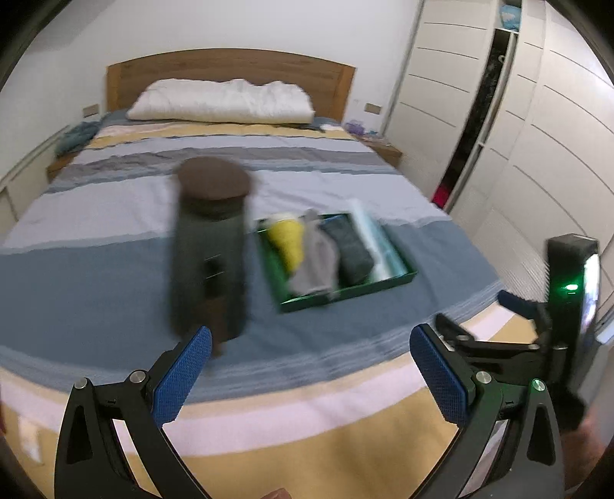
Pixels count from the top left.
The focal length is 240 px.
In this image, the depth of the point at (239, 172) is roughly 23cm.
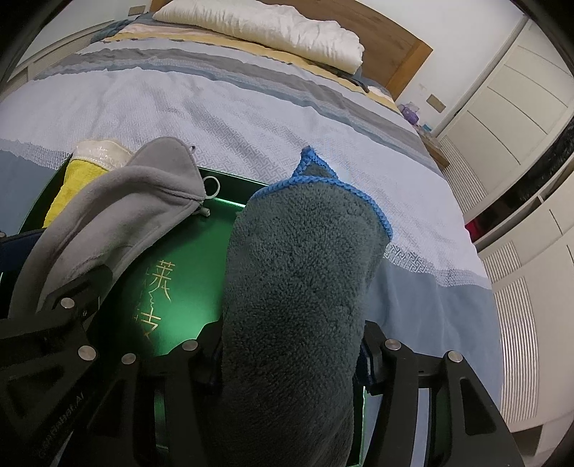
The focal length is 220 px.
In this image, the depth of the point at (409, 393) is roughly 5cm.
